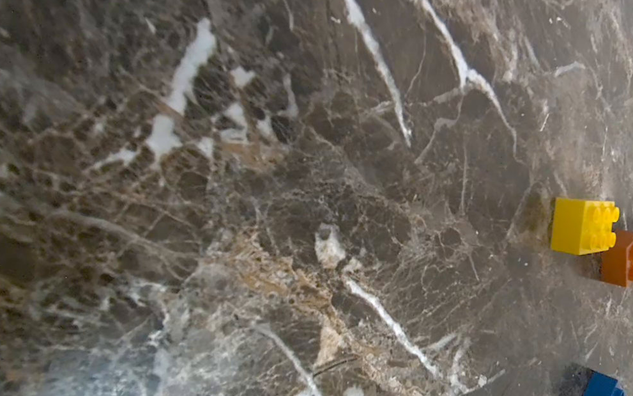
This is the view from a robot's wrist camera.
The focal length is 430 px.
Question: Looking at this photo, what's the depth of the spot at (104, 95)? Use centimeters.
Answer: 12 centimeters

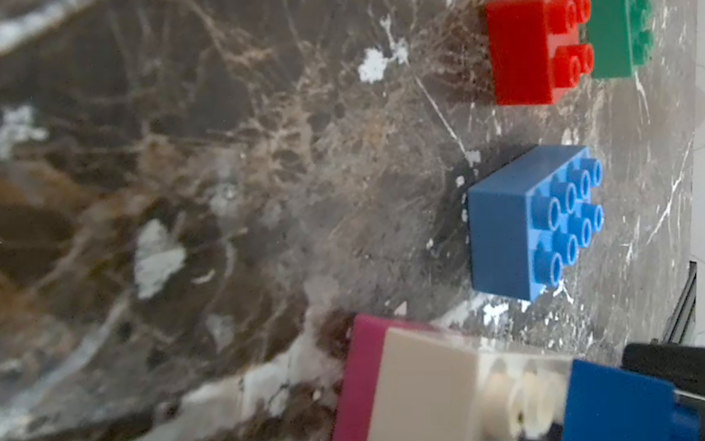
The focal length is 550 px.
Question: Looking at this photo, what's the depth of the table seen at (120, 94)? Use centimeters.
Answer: 8 centimeters

